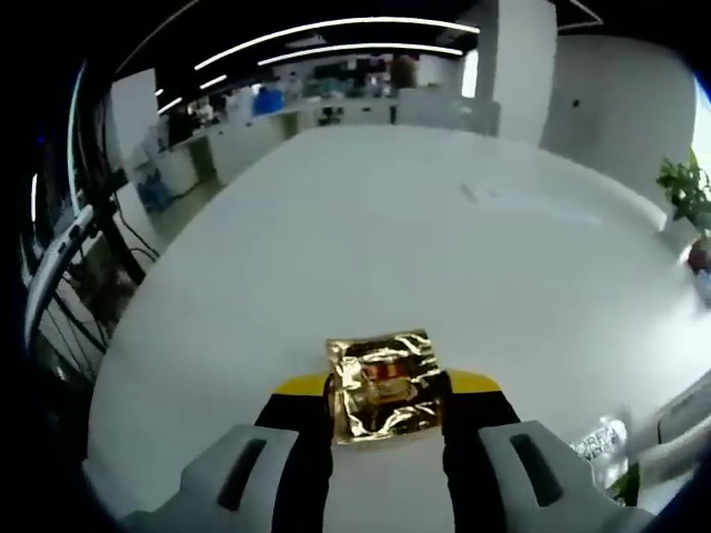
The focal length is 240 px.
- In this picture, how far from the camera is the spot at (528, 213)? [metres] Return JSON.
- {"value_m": 0.292}
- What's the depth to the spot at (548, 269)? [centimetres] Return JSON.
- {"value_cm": 21.0}
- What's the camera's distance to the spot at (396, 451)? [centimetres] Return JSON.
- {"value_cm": 10.7}
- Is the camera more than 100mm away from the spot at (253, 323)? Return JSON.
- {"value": true}
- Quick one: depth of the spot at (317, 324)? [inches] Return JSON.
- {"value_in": 6.7}
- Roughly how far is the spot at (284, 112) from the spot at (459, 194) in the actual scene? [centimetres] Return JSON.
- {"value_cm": 227.3}
